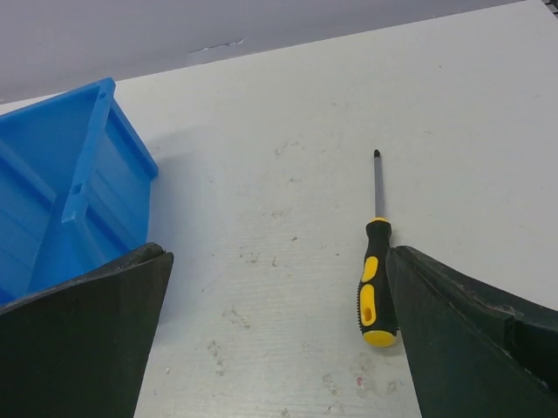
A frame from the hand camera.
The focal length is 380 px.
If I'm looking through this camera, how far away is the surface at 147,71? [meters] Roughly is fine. 0.67m
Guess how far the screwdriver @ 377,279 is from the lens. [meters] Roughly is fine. 0.26m
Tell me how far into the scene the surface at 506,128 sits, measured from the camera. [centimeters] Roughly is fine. 35cm
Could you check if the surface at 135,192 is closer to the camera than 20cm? no
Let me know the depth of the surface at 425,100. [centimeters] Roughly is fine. 41cm
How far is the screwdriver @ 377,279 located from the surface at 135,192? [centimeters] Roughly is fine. 26cm
